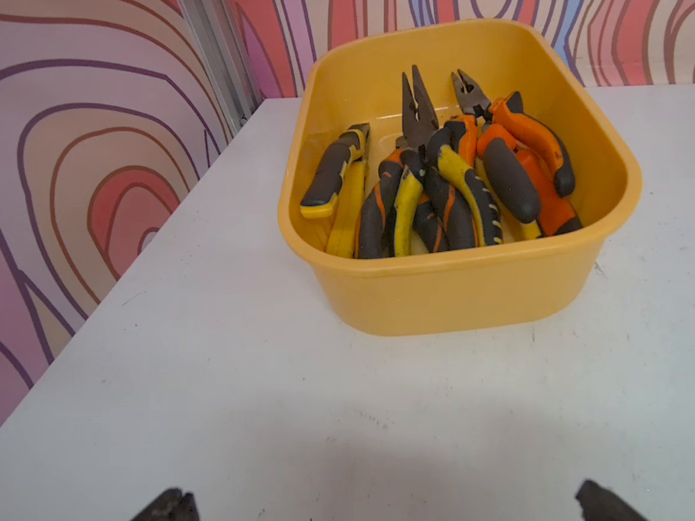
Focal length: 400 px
sensor-to-storage box at column 460, row 297 distance - 18.0 cm
sensor-to-point at column 267, row 406 distance - 20.3 cm
sensor-to-point at column 56, row 315 distance - 31.9 cm
sensor-to-point at column 654, row 324 distance - 18.6 cm
sensor-to-point at column 336, row 129 distance - 33.1 cm
sensor-to-point at column 112, row 121 distance - 35.5 cm
estimated depth of the point at column 680, row 87 - 32.1 cm
camera range to the point at column 90, row 335 - 26.4 cm
